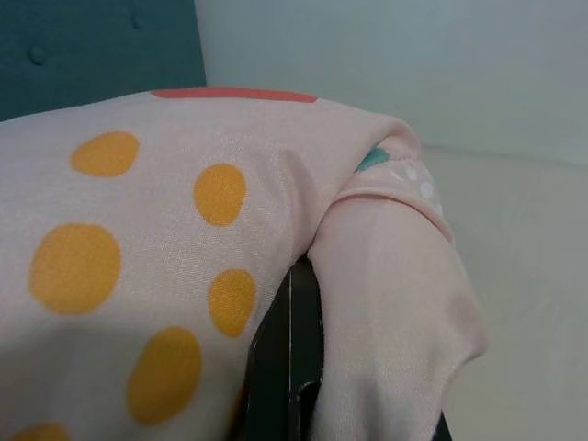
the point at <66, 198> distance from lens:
0.065 meters
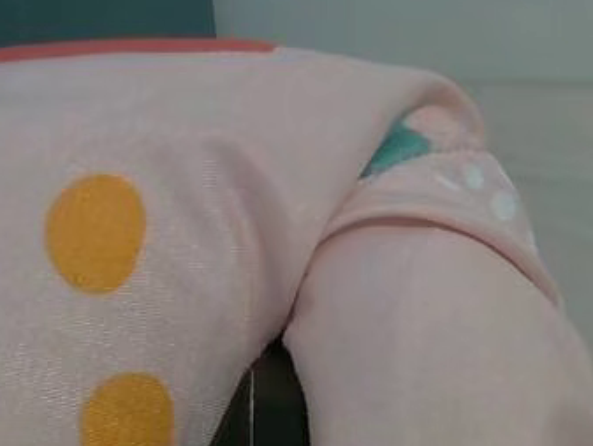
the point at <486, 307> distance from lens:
0.092 meters
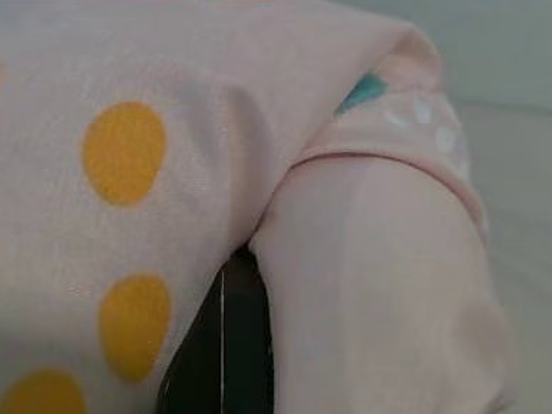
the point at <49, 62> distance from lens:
0.071 meters
